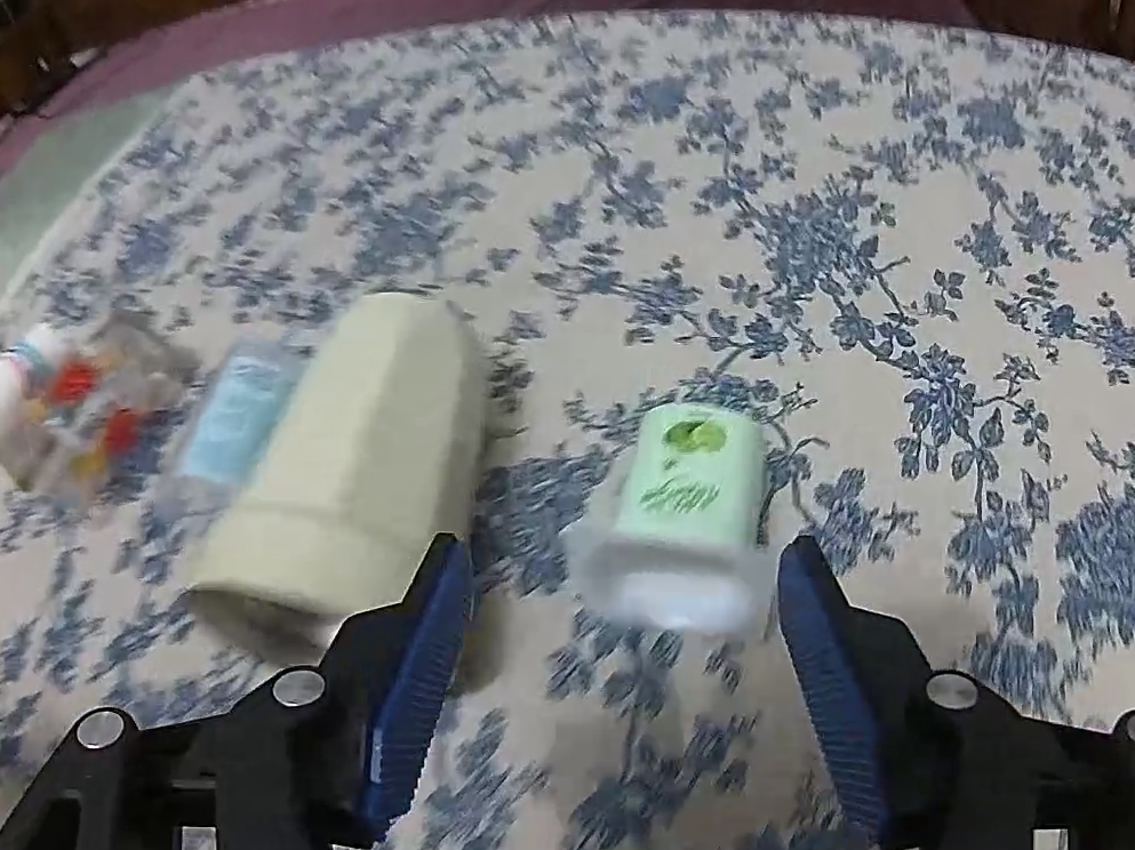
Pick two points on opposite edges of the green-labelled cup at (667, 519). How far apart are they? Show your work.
Physical size: about 8.1 cm
Endpoints: (667, 403), (667, 631)
Apparent size = 631 - 403 = 228 px
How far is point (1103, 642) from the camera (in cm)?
20.2
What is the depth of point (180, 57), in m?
1.049
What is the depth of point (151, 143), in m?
0.549
